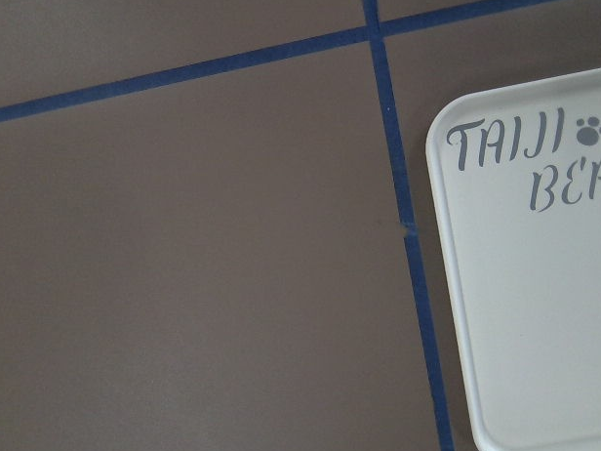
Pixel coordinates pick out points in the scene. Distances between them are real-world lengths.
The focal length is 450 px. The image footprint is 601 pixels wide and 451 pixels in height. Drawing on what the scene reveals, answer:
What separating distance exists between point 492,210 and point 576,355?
0.392 feet

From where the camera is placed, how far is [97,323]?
34.1cm

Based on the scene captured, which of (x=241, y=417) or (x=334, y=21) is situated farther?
(x=241, y=417)

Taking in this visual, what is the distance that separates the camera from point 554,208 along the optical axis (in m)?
0.31

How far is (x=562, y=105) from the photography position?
30.0 cm

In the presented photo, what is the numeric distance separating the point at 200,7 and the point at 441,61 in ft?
0.55

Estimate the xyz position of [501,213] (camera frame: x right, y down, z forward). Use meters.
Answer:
(0.138, -0.008, 0.310)

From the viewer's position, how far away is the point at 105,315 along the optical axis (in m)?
0.34

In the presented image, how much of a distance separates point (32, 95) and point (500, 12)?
1.075 feet

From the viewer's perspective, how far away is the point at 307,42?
0.31m

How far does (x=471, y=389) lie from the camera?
0.32 metres

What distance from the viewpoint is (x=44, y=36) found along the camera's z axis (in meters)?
0.32

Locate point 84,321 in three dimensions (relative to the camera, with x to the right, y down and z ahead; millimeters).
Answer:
(-162, 72, 341)

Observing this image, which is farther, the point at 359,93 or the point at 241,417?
the point at 241,417

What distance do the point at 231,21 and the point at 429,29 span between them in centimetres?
13.3

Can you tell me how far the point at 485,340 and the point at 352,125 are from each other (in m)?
0.18

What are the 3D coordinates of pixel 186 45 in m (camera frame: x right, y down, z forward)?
(-0.078, -0.124, 0.313)

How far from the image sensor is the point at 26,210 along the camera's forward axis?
33.5 cm

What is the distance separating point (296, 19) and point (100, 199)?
18.8 cm

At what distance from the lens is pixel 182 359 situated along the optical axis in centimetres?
34.0

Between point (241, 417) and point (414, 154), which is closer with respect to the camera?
point (414, 154)
